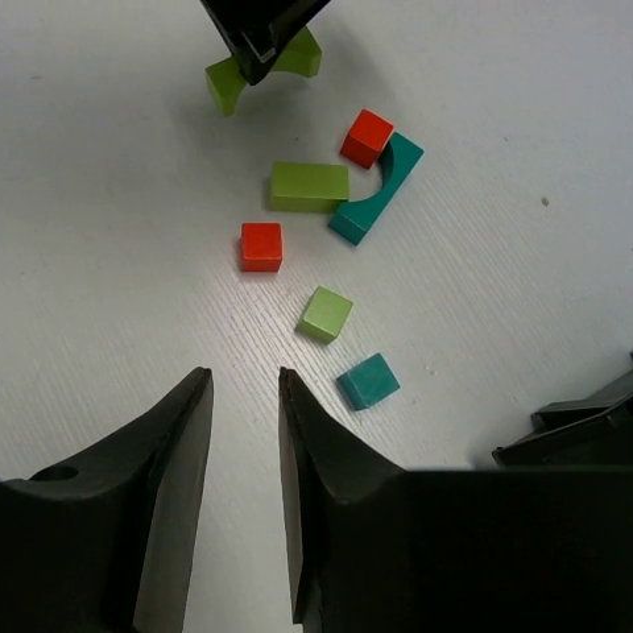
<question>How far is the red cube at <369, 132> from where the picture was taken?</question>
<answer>34.7 cm from the camera.</answer>
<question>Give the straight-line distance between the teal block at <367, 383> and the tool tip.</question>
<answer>17.4 cm away.</answer>
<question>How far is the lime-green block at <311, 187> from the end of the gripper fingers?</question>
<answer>The lime-green block at <311, 187> is 21.6 cm away.</answer>
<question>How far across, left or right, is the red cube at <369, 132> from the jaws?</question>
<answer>7.4 cm to the right or so.</answer>
